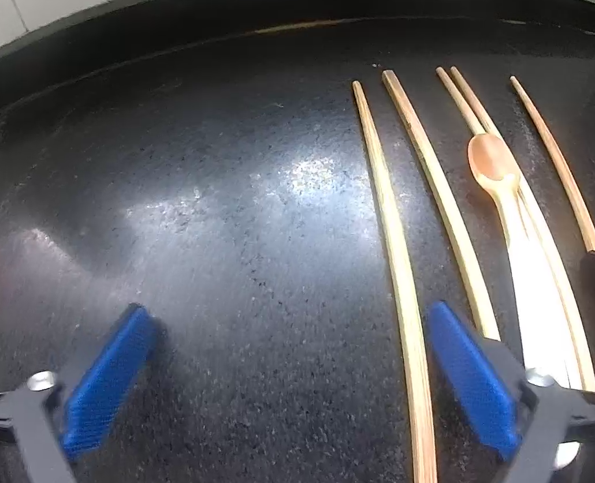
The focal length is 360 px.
Prompt: Depth estimate for the small wooden spoon at (491, 166), please. Reply in plain English.
Response: About 0.139 metres.

Prompt: Depth to the black speckled countertop at (182, 203), please. Reply in plain English.
Response: 0.137 metres.

Prompt: Depth to pixel (376, 27), please. Reply in plain English.
Response: Close to 0.199 metres.

Prompt: How far would I have to move to get from the small wooden spoon at (491, 166) to the black speckled countertop at (182, 203) in a straight line? Reply in plain English.
Response: About 0.134 metres apart.

